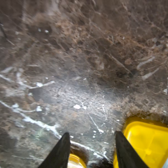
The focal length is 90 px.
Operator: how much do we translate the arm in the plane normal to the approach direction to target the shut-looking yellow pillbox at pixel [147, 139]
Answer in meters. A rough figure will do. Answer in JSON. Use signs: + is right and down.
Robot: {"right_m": 0.08, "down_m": 0.04}
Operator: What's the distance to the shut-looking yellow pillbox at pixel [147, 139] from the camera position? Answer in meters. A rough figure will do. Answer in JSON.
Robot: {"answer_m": 0.13}
